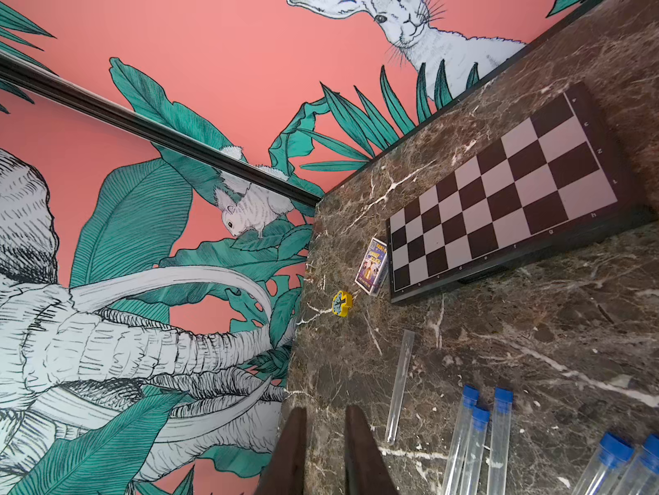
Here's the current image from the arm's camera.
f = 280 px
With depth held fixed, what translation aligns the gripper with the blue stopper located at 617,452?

21.5 centimetres to the right, 12.4 centimetres down

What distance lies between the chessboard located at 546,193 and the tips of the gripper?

approx. 29.9 centimetres

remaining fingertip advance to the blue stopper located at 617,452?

approx. 6.0 centimetres

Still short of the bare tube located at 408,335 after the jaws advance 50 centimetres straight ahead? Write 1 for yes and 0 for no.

0

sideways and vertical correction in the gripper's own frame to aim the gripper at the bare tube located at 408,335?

12.2 centimetres to the right, 19.3 centimetres down

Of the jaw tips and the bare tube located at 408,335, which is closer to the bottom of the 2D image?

the jaw tips

